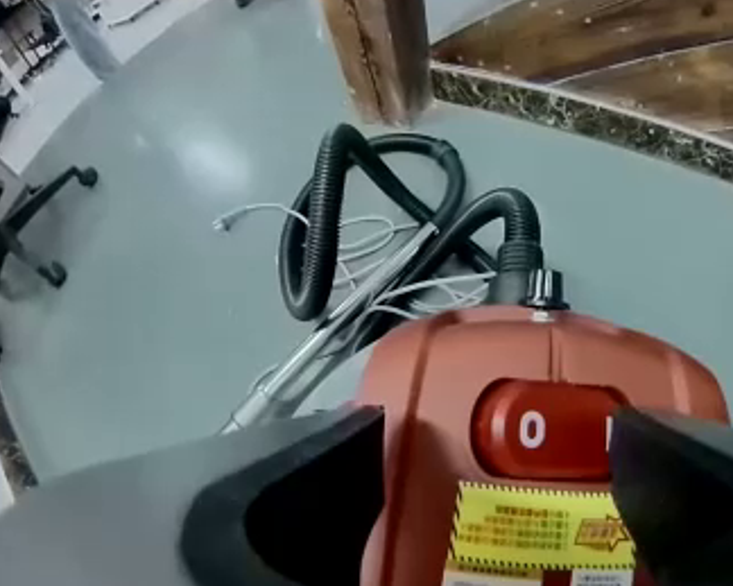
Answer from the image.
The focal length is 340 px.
The camera sees the surface at (254, 193) at a depth of 0.839 metres.
The distance from the camera to the surface at (249, 14) is 1.499 metres.
The depth at the surface at (697, 390) is 0.091 metres.
The camera is separated from the surface at (525, 48) by 0.549 metres.
The surface at (702, 207) lies at roughly 0.468 metres from the camera.
